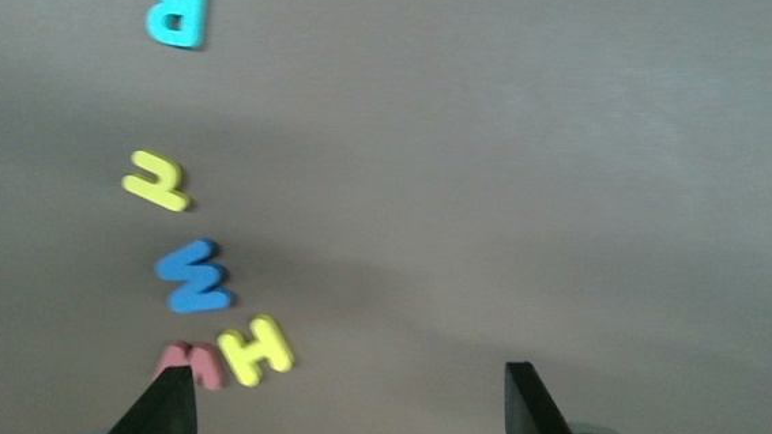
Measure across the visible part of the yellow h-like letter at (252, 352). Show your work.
True size ~ 3.3 cm
Opposite edges: (228, 365), (282, 338)
Size in the image = sqrt((282 - 228)**2 + (365 - 338)**2) = 60 px
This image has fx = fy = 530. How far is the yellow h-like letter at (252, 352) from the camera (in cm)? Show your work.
Depth = focal length * true size / size in the image = 530 * 3.3 / 60 = 29.1 cm
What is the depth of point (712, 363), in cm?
29.2
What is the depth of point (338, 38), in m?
0.27
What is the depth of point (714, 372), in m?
0.29
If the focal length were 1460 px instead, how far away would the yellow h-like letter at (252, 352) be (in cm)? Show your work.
Depth = focal length * true size / size in the image = 1460 * 3.3 / 60 = 80.3 cm
